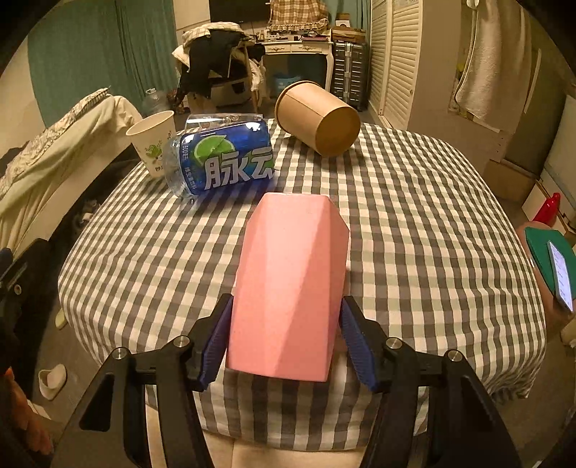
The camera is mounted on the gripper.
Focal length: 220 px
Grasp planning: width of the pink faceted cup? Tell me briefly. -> Somewhere near 5.3 cm.
